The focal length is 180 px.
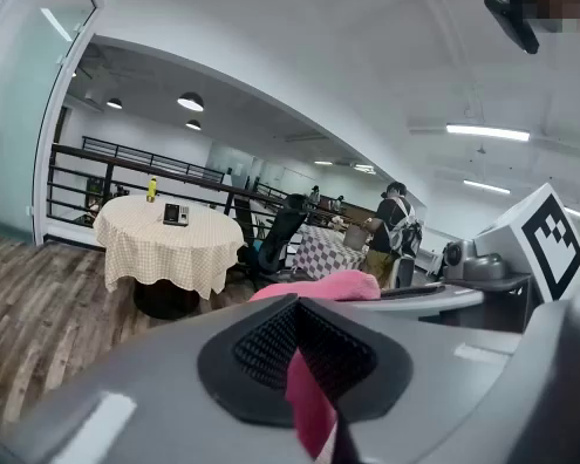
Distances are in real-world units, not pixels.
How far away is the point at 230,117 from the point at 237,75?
6.04 meters

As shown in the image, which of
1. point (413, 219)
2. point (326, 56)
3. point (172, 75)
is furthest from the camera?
point (172, 75)

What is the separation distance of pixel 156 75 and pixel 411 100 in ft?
24.21

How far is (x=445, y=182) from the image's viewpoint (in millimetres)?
5086

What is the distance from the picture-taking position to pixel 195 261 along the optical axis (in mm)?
1005

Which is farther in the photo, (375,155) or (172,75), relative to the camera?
(172,75)

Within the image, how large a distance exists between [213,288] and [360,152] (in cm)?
319.2

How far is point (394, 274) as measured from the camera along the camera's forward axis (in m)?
1.64

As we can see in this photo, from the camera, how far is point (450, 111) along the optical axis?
2.40 metres

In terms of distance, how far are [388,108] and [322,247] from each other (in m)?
3.56

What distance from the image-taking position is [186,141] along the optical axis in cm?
644.7

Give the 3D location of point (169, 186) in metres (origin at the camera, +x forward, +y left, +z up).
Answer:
(6.136, 4.796, 1.680)

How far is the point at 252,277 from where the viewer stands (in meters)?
2.11

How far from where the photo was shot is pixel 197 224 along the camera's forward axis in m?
1.28

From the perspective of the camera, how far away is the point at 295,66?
1.87 m

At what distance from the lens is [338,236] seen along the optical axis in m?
2.63

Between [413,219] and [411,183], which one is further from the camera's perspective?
[411,183]

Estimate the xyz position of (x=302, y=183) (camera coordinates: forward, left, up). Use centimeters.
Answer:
(946.1, -70.3, 267.4)

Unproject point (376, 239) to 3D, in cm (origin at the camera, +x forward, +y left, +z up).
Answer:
(177.5, -92.1, -9.5)

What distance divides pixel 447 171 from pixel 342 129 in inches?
210.84

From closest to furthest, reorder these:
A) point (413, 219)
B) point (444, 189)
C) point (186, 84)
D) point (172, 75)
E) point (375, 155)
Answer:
1. point (413, 219)
2. point (375, 155)
3. point (172, 75)
4. point (186, 84)
5. point (444, 189)

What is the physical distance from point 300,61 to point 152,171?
2464 millimetres

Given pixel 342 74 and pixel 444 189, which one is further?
pixel 444 189
